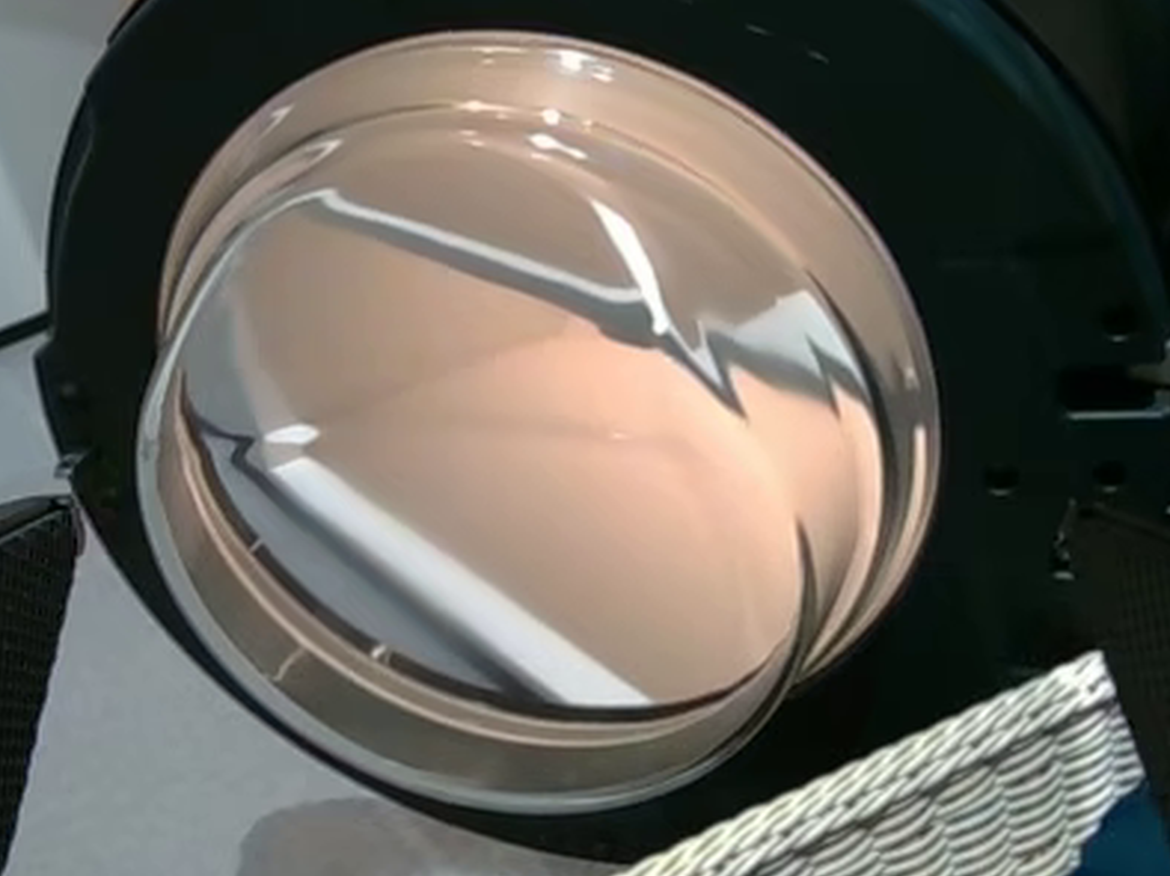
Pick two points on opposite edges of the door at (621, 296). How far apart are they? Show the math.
Actual span: about 40.6 cm
Edges: (112, 551), (1060, 77)
Span in the image = sqrt((1060 - 112)^2 + (551 - 77)^2) = 1060 px
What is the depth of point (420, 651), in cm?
45.1
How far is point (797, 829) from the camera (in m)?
0.33
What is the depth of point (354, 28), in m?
0.38
